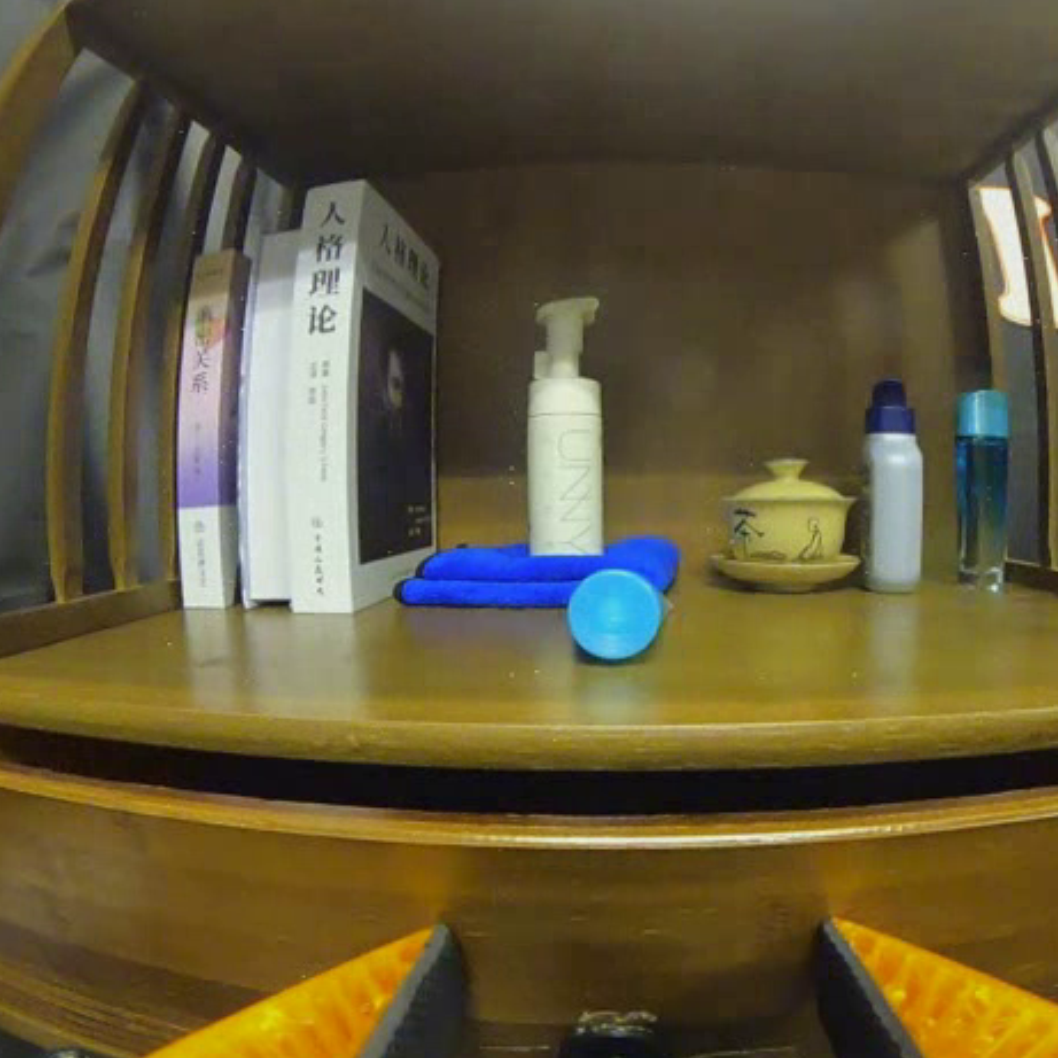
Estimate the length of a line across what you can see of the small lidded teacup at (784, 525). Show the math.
Real span ≈ 6.9 cm
Edges: (726, 525), (848, 525)
Apparent span = 848 − 726 = 122 px
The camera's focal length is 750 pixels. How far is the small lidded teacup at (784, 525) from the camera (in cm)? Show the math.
Depth = focal length × real span / apparent span = 750 × 6.9 / 122 = 42.4 cm
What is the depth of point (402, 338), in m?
0.41
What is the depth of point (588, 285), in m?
0.49
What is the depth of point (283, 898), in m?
0.14
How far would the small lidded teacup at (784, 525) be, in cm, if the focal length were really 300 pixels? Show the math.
Depth = focal length × real span / apparent span = 300 × 6.9 / 122 = 17.0 cm
